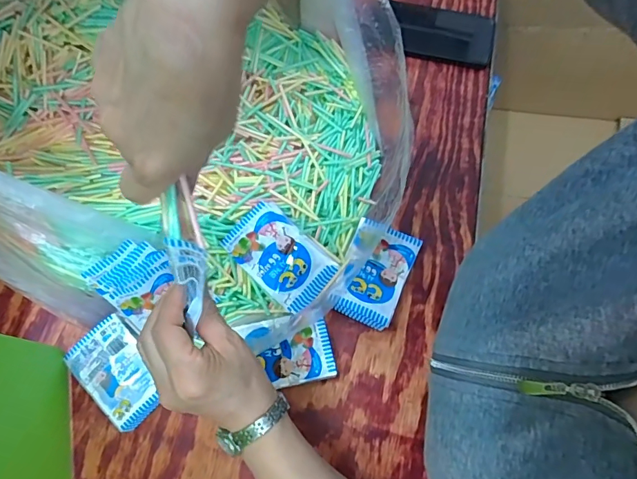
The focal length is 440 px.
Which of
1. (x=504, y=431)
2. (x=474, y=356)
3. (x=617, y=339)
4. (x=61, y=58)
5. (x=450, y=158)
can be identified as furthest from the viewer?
(x=450, y=158)

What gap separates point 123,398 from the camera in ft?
1.41

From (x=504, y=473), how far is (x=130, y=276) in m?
0.35

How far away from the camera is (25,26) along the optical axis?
45.5 centimetres

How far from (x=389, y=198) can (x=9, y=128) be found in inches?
16.62

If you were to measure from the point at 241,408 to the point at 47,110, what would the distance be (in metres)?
0.39

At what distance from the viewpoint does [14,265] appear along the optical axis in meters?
0.40

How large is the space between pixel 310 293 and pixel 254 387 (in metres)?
0.17

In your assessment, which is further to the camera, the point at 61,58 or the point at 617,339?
the point at 61,58

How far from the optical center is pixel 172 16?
17.1 cm

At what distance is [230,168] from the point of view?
48.6 cm

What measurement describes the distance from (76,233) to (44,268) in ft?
0.19

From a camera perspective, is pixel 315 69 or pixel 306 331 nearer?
pixel 306 331

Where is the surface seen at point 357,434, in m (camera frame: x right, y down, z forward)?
(0.040, 0.203, 0.454)

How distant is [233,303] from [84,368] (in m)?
0.17

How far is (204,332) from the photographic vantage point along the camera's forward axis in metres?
0.31

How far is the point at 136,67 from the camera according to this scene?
18.8 cm

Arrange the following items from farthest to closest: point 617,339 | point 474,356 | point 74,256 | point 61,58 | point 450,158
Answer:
point 450,158, point 61,58, point 74,256, point 474,356, point 617,339

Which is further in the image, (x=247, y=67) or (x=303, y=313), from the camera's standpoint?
(x=247, y=67)

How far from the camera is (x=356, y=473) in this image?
0.44 metres

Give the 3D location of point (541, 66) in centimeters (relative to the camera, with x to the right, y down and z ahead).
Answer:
(44.4, -34.7, 94.1)

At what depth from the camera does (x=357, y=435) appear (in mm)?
454

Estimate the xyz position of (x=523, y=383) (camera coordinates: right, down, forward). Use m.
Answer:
(0.107, 0.076, 0.240)
